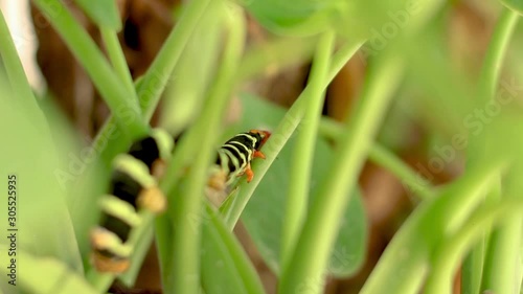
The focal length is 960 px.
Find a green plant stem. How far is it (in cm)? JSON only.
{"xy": [305, 151], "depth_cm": 32.0}
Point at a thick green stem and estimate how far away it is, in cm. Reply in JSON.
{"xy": [198, 173], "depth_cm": 28.2}
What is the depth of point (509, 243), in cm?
32.7
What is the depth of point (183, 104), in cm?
39.4
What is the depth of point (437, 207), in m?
0.28
